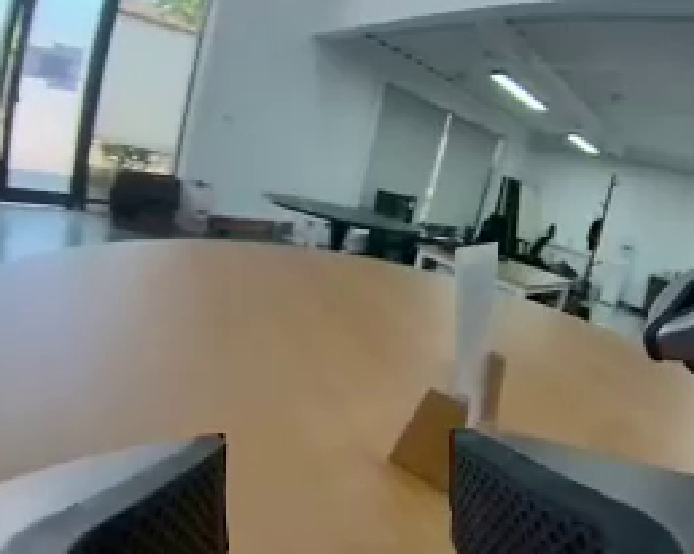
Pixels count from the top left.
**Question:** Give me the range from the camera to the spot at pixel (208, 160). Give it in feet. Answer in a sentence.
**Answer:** From the look of it, the spot at pixel (208, 160) is 12.2 ft from the camera.

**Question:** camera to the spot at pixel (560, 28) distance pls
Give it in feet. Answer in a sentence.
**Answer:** The distance from the camera to the spot at pixel (560, 28) is 9.1 ft.

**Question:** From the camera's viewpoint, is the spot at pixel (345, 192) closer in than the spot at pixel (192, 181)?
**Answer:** No

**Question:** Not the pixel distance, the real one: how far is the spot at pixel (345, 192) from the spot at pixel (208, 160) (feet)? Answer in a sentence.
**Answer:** The Euclidean distance from the spot at pixel (345, 192) to the spot at pixel (208, 160) measures 5.8 ft.

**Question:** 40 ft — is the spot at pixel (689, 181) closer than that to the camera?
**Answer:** Yes

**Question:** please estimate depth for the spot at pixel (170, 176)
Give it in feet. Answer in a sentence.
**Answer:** The distance from the camera to the spot at pixel (170, 176) comes out to 11.6 ft.

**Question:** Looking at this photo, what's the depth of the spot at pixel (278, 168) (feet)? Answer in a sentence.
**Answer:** From the viewpoint of this photo, the spot at pixel (278, 168) is 13.8 ft away.

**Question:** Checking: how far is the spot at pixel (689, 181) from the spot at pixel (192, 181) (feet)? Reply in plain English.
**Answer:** Straight-line distance, the spot at pixel (689, 181) to the spot at pixel (192, 181): 21.2 ft.

